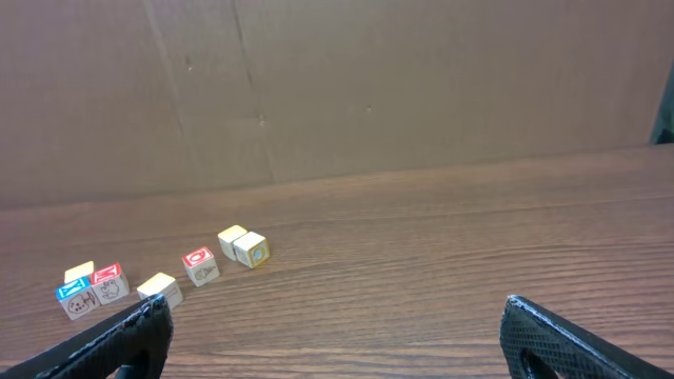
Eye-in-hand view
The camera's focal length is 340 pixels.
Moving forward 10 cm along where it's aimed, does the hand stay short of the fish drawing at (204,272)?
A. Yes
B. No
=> A
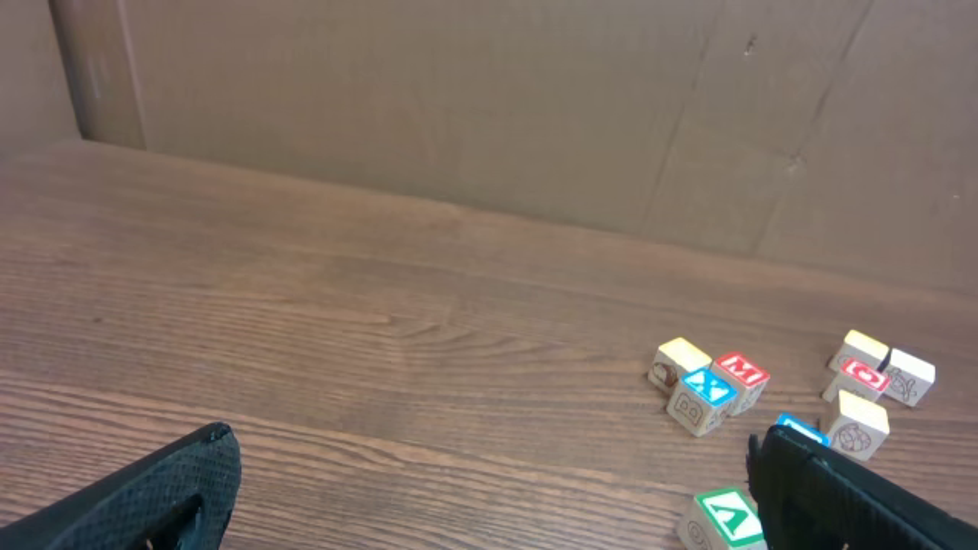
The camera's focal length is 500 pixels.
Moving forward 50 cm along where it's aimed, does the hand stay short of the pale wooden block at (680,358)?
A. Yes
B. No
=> B
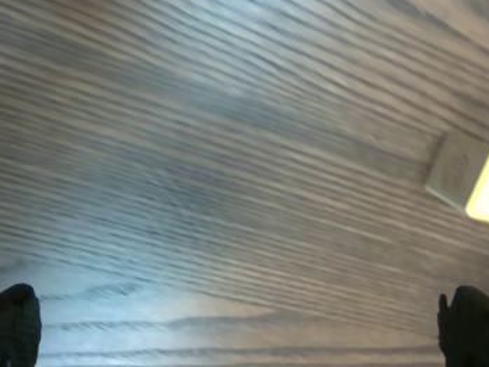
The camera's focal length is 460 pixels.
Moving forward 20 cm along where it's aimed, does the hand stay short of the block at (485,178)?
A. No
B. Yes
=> A
